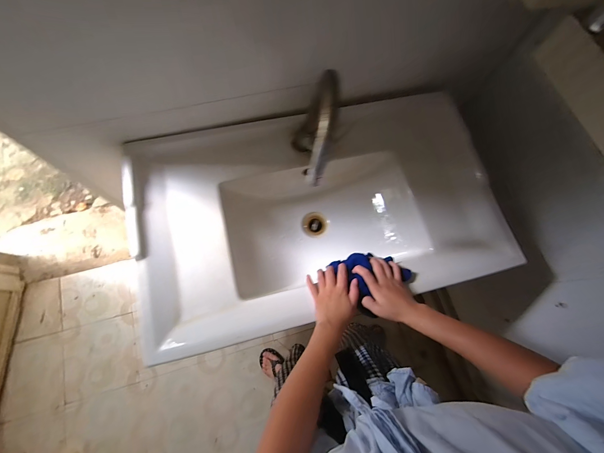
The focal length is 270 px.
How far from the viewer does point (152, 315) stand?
0.498 metres

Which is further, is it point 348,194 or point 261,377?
point 261,377

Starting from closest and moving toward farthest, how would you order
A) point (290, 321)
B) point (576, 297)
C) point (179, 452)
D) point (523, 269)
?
point (290, 321)
point (576, 297)
point (523, 269)
point (179, 452)

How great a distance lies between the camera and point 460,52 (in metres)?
0.601

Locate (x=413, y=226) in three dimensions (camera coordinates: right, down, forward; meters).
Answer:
(0.265, 0.000, 0.634)

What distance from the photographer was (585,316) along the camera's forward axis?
616 millimetres

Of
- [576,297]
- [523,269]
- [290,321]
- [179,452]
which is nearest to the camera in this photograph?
[290,321]

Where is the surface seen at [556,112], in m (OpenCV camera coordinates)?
(0.489, -0.219, 0.512)

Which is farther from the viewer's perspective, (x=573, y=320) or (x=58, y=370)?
(x=58, y=370)

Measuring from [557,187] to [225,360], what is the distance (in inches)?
50.45

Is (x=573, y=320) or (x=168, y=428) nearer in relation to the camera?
(x=573, y=320)

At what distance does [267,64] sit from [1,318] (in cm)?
146.0

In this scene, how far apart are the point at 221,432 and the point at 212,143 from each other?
1162mm

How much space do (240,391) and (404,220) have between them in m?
1.031

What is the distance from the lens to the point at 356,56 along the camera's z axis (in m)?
0.866

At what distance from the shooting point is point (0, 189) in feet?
4.545

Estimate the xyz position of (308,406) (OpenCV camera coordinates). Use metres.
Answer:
(0.009, 0.250, 0.369)

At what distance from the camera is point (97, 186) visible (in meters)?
0.661

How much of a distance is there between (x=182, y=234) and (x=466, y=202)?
667 mm

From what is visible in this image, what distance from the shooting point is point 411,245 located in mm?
633

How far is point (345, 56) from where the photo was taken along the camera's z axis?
0.893 meters

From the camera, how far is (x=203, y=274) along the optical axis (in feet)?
1.822

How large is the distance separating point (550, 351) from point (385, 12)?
104.4 centimetres
